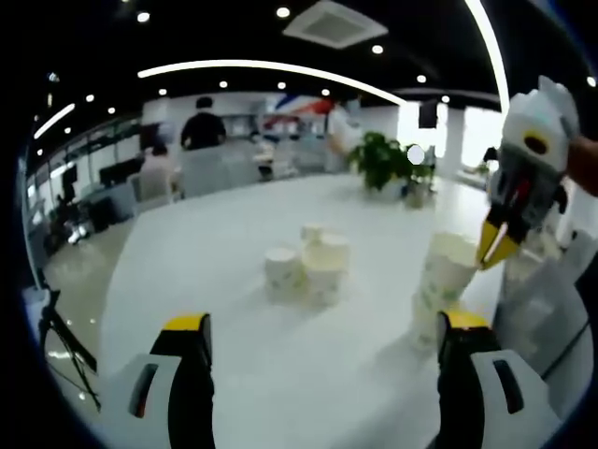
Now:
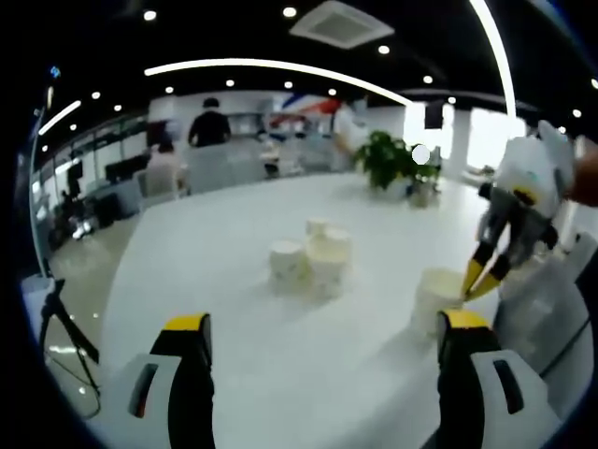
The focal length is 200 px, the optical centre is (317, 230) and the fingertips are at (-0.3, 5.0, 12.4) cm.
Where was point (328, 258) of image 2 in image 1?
[324, 265]
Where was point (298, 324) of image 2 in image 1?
[296, 331]
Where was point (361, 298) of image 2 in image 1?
[358, 305]
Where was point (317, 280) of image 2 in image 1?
[313, 287]
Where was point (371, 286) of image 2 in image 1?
[368, 292]
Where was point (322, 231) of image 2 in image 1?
[318, 237]
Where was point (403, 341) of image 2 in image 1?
[401, 348]
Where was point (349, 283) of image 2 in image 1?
[347, 290]
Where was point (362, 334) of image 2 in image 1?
[360, 341]
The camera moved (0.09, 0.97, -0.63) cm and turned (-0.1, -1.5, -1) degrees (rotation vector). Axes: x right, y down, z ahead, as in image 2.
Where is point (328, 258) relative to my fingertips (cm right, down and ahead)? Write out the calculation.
Match in image 1: (324, 265)
Lens distortion: small
Corrected for the turn = (324, 265) rotated by (0.1, 1.5, 1) degrees = (329, 265)
Shift in y = 265 - 258 = 7 px, too small to triangulate
Estimated depth ≈ 29.7 cm
Right of the camera = (x - centre x) * depth / focal length = (328 - 317) * 29.7 / 200 = 1.6 cm
Down from the camera = (y - centre y) * depth / focal length = (258 - 230) * 29.7 / 200 = 4.2 cm
From the fingertips = (right, down, depth) - fingertips = (1.6, 4.2, 29.7) - (-0.3, 5.0, 12.4) = (1.9, -0.8, 17.3) cm
Would closing now pinch that exact spot? no
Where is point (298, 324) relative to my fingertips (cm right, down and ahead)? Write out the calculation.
Match in image 1: (296, 331)
Lens distortion: small
Corrected for the turn = (296, 331) rotated by (0.1, 1.5, 1) degrees = (300, 330)
Shift in y = 330 - 324 = 6 px, too small to triangulate
Estimated depth ≈ 27.6 cm
Right of the camera ≈ -2.9 cm
Down from the camera ≈ 14.1 cm
From the fingertips = (right, down, depth) - fingertips = (-2.9, 14.1, 27.6) - (-0.3, 5.0, 12.4) = (-2.6, 9.1, 15.2) cm
Would closing now pinch that exact spot? no
